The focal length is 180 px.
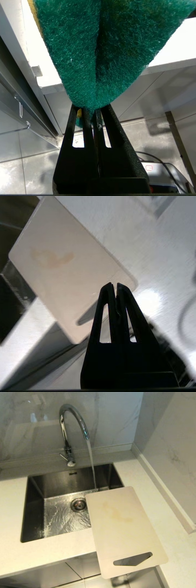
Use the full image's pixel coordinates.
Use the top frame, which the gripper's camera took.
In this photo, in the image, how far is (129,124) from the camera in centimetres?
125.0

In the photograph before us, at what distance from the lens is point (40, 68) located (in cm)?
34.5

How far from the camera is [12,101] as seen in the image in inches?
12.95

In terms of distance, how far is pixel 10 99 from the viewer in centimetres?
32.0

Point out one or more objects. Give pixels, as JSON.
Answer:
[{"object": "green sponge", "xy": [107, 49]}]

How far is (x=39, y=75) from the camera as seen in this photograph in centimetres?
34.9

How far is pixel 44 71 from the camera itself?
0.355 m
